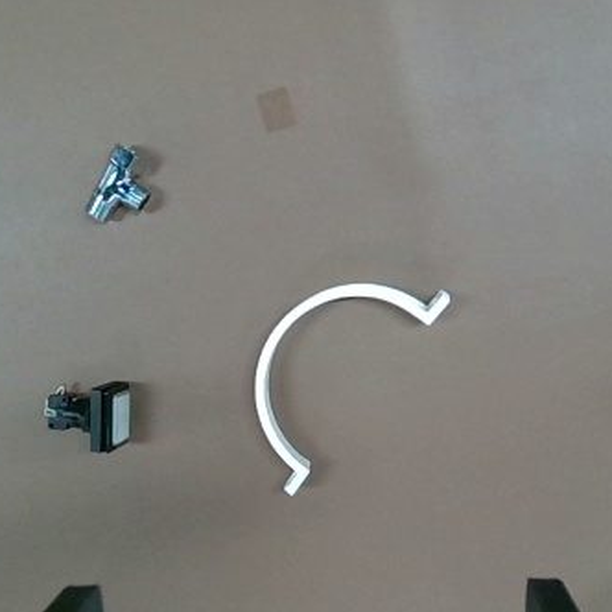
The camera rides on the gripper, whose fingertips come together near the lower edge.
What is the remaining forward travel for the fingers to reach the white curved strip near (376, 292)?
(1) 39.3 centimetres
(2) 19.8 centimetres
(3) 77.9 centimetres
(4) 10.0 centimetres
(1) 39.3 centimetres
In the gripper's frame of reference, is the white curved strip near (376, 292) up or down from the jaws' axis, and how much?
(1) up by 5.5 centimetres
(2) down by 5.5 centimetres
(1) up by 5.5 centimetres
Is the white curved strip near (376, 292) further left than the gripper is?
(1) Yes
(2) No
(2) No
